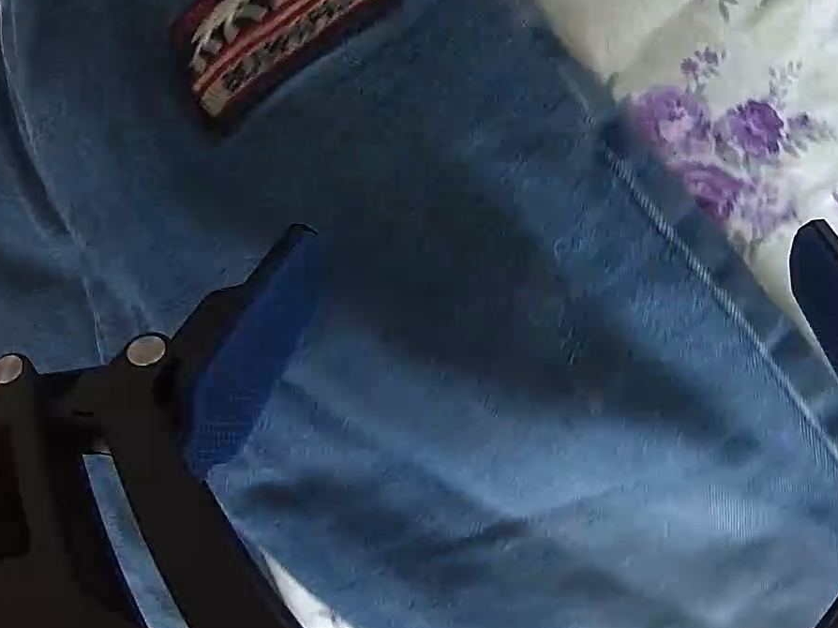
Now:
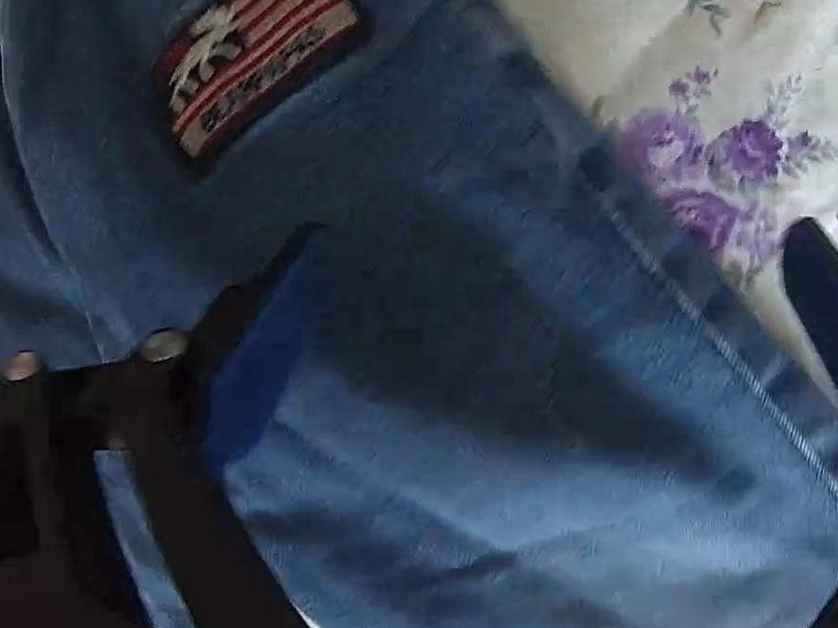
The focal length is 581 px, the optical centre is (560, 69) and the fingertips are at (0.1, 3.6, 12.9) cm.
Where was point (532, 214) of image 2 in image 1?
[554, 179]
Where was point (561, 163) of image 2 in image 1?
[583, 132]
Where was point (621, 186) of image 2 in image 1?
[636, 156]
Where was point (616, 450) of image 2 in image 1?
[629, 408]
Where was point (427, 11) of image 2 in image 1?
out of view
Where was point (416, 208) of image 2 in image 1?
[439, 173]
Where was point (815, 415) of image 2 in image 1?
[816, 380]
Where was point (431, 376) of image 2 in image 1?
[454, 331]
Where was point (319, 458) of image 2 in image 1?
[328, 422]
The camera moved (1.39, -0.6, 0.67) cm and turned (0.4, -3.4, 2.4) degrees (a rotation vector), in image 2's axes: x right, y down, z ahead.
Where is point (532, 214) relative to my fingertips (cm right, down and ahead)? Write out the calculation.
In image 1: (554, 179)
Lens distortion: small
With the camera's turn undone = (554, 179) rotated by (-0.4, 3.4, -2.4) degrees = (593, 183)
Shift in x = 593 - 532 = 61 px
Pixels from centre = 593 - 560 = 33 px
Depth = (focal length * move right - pixels from centre * move ahead) / shift = (581 * 1.39 - 33 * 0.67) / 61 = (807.59 - 22.11) / 61 = 785.48 / 61 = 12.9 cm
Right of the camera = (x - centre x) * depth / focal length = (532 - 560) * 12.9 / 581 = -0.6 cm
Down from the camera = (y - centre y) * depth / focal length = (214 - 69) * 12.9 / 581 = 3.2 cm
Offset = (right, down, depth) - fingertips = (-0.6, 3.2, 12.9) - (0.1, 3.6, 12.9) = (-0.7, -0.4, 0.0) cm
Between the fingers? yes
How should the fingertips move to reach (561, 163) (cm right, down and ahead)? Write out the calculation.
In image 1: (583, 132)
Lens distortion: small
With the camera's turn undone = (583, 132) rotated by (-0.4, 3.4, -2.4) degrees = (620, 135)
Shift in x = 620 - 561 = 59 px
Pixels from centre = 620 - 560 = 60 px
Depth = (focal length * move right - pixels from centre * move ahead) / shift = (581 * 1.39 - 60 * 0.67) / 59 = (807.59 - 40.2) / 59 = 767.39 / 59 = 13.0 cm
Right of the camera = (x - centre x) * depth / focal length = (561 - 560) * 13.0 / 581 = 0.0 cm
Down from the camera = (y - centre y) * depth / focal length = (163 - 69) * 13.0 / 581 = 2.1 cm
Offset = (right, down, depth) - fingertips = (0.0, 2.1, 13.0) - (0.1, 3.6, 12.9) = (-0.1, -1.5, 0.1) cm
Between the fingers? maybe
